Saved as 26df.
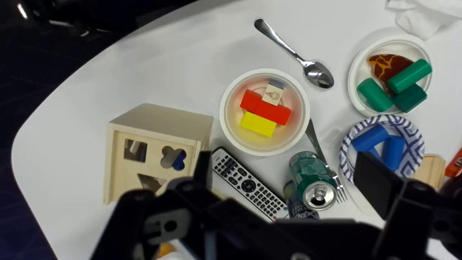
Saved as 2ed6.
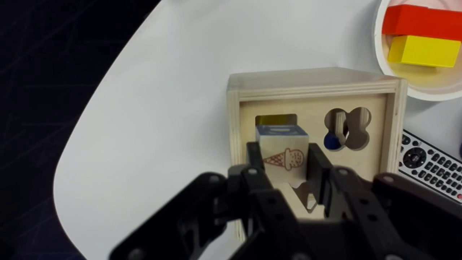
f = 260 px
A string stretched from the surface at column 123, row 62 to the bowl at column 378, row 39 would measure 11.8 inches.
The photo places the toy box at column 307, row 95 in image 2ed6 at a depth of 8.3 inches.
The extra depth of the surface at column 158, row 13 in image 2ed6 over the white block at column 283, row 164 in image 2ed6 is 6.0 inches.
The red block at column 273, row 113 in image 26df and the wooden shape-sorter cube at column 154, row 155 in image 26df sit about 8.6 inches from each other.
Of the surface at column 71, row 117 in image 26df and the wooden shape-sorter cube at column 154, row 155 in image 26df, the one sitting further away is the surface at column 71, row 117 in image 26df.
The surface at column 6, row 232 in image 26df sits 59.5 inches from the camera.
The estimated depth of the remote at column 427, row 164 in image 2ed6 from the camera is 14.5 inches.
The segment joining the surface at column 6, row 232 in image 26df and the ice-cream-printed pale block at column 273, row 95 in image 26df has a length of 71.9 inches.
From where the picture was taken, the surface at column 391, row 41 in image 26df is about 18.4 inches away.
